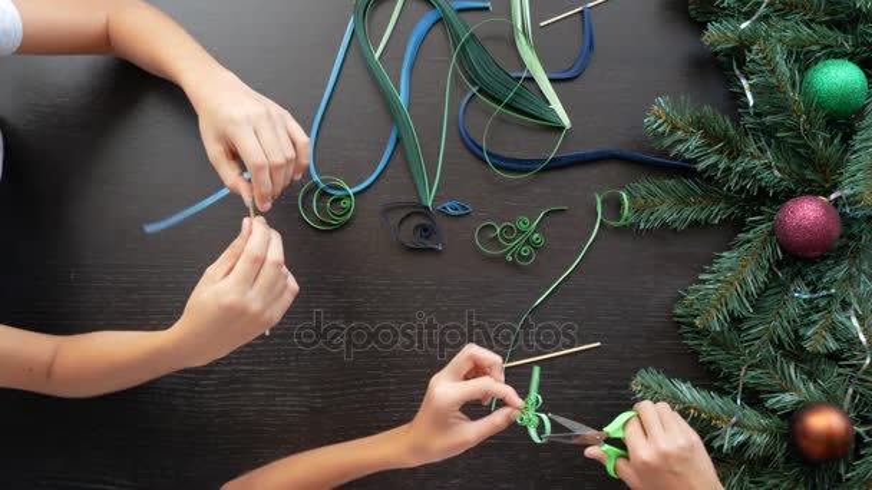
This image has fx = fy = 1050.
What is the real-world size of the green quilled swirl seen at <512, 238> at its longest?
about 93mm
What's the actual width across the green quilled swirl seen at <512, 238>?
about 41mm
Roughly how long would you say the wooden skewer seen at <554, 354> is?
about 94mm
